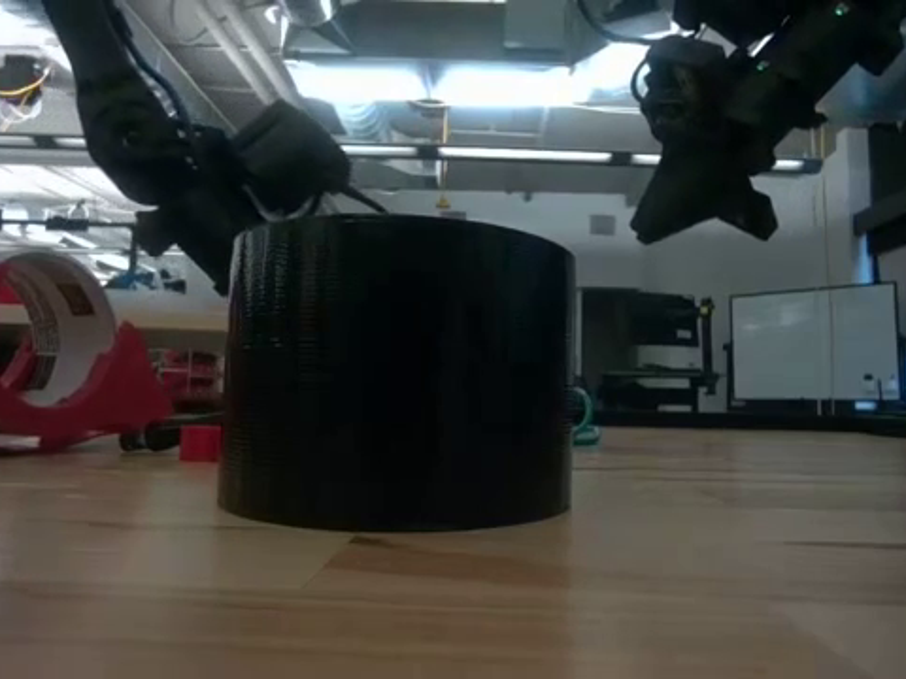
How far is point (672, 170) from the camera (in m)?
0.436
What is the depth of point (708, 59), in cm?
36.3
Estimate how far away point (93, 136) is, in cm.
40.1
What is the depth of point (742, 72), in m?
0.432
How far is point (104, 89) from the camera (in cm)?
40.8
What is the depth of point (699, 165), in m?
0.416
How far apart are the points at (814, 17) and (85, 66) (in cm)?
49.3
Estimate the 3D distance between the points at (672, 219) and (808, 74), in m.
0.127
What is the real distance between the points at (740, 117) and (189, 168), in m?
0.393
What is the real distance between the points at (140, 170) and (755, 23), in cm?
44.2
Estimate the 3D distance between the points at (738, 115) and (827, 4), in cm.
9.6
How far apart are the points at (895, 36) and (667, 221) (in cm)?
18.9
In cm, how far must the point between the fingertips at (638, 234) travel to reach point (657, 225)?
1.6
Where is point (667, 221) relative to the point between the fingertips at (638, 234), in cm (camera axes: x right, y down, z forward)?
2.1, -1.0, 0.0
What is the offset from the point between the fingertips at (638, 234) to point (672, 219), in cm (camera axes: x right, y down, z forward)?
2.5, -1.1, -0.1
